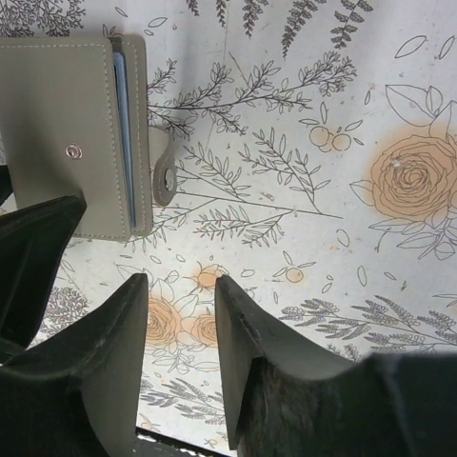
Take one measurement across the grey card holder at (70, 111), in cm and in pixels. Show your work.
Real span ≈ 10.3 cm
Edges: (63, 38), (106, 238)
Span in the image = √((106 - 63)² + (238 - 38)²) = 205 px
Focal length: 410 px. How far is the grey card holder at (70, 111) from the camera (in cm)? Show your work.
Depth = focal length · real span / span in the image = 410 · 10.3 / 205 = 20.6 cm
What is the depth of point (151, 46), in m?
0.194
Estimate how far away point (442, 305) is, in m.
0.213
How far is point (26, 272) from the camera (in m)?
0.193
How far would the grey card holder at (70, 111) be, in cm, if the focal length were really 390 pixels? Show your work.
Depth = focal length · real span / span in the image = 390 · 10.3 / 205 = 19.6 cm
